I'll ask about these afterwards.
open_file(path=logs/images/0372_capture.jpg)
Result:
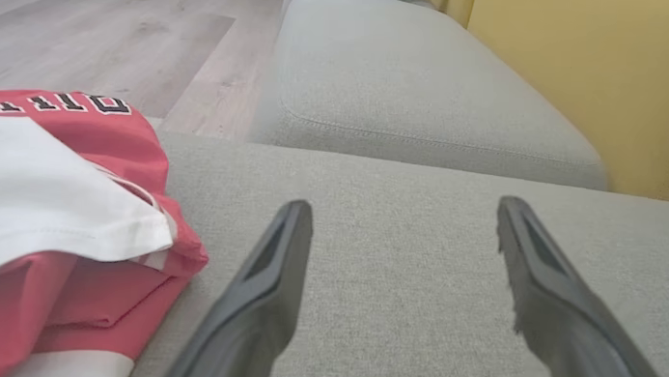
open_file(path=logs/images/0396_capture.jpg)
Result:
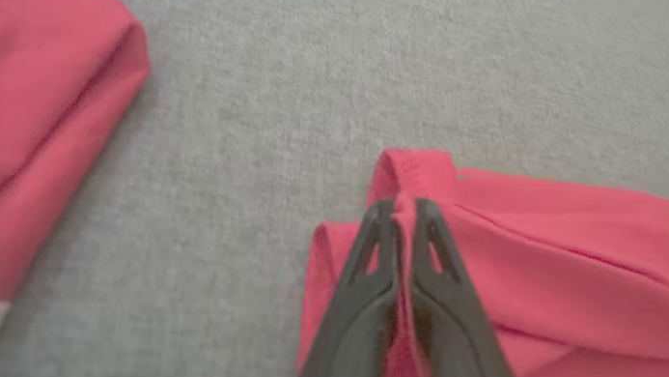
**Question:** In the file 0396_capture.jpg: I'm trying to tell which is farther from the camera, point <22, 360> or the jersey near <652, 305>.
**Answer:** The jersey near <652, 305>, by depth.

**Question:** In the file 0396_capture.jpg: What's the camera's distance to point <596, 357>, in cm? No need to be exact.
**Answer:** Around 13 centimetres.

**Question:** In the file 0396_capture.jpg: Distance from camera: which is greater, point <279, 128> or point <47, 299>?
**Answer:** It would be point <279, 128>.

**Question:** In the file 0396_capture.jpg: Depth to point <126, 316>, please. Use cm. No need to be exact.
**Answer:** It's roughly 11 centimetres from the lens.

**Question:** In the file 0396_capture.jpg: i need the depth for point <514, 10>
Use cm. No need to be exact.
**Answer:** Around 22 centimetres.

